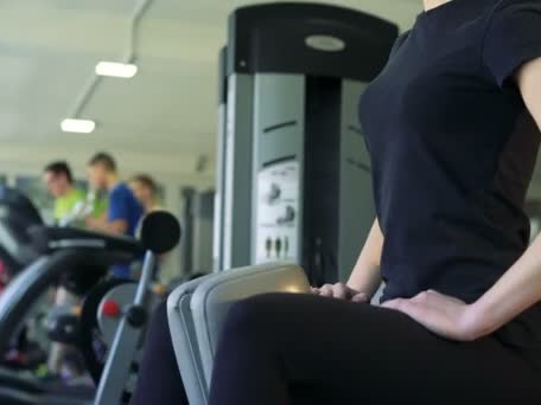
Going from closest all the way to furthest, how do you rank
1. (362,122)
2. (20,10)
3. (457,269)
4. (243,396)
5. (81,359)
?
(243,396)
(457,269)
(362,122)
(81,359)
(20,10)

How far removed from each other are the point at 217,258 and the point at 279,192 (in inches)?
15.3

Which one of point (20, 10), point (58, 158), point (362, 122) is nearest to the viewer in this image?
point (362, 122)

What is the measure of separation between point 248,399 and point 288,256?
2203mm

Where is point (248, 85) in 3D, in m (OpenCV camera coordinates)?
(-0.07, -0.38, 2.94)

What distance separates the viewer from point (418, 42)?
899 mm

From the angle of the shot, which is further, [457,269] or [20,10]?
[20,10]

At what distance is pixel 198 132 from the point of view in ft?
30.6

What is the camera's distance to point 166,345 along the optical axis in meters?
0.85

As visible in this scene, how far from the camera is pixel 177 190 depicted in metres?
10.5

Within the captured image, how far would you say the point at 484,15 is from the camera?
0.81 m

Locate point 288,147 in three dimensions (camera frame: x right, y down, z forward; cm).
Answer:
(6, -18, 289)

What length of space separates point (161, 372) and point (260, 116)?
2.11 metres

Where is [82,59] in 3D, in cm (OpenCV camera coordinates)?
(-134, -102, 648)

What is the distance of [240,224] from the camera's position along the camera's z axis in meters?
2.93

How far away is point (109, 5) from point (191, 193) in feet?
16.2

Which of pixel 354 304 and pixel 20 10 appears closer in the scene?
pixel 354 304

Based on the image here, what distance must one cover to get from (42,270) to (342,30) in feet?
4.80

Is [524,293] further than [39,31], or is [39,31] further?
[39,31]

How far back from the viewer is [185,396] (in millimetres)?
837

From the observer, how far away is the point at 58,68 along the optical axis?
6.81 metres

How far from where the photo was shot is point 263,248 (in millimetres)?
2899

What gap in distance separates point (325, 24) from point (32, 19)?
119 inches
